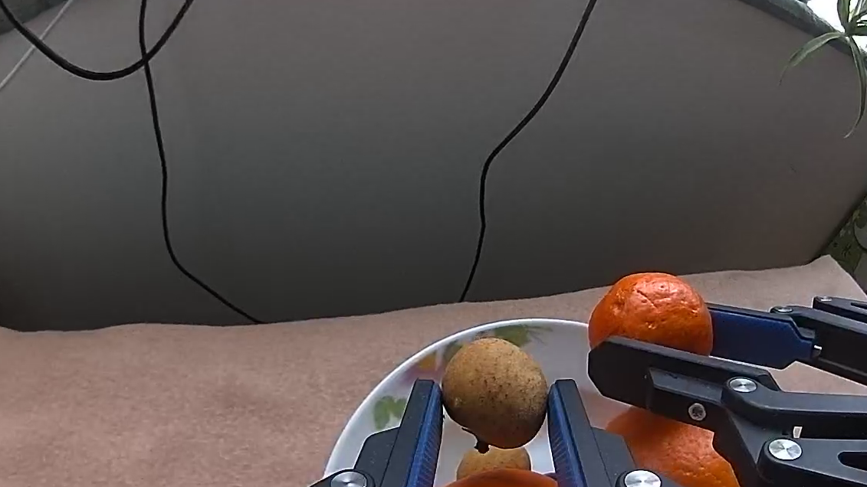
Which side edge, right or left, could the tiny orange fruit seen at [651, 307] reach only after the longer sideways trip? Left.
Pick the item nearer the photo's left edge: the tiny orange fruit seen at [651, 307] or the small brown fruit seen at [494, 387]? The small brown fruit.
